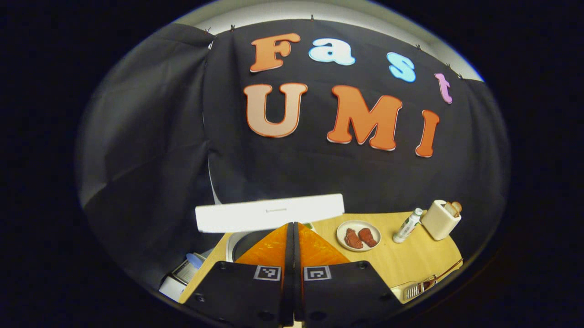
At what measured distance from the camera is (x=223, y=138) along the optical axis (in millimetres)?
735

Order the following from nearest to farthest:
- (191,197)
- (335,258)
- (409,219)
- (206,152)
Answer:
(335,258) → (409,219) → (191,197) → (206,152)

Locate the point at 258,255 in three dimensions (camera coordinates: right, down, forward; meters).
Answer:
(-0.024, 0.075, 0.084)

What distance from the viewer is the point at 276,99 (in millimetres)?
598

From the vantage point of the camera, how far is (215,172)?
81.8 cm

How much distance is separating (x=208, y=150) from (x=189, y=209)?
41.0 cm

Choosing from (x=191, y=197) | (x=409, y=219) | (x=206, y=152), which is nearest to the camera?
(x=409, y=219)

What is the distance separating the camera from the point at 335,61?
1.574ft

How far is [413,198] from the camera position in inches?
24.56

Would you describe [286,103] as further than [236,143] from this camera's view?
No

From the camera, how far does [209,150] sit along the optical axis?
2.496ft

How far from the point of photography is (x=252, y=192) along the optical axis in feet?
2.77

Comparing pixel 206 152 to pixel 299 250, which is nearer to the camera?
pixel 299 250

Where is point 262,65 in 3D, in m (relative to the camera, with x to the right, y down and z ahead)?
(-0.140, -0.544, 0.540)

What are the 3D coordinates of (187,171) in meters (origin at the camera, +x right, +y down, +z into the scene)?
(-0.547, 0.046, 0.628)

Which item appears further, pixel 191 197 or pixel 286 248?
pixel 191 197

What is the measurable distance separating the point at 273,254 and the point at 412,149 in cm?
77.2

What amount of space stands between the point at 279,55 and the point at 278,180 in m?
0.73

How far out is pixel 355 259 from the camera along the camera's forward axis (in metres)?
0.37

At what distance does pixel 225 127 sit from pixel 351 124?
63.8 centimetres

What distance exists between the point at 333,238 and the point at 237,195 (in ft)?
2.17

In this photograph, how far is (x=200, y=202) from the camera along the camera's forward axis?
2.370 ft

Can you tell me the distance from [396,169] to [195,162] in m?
1.05
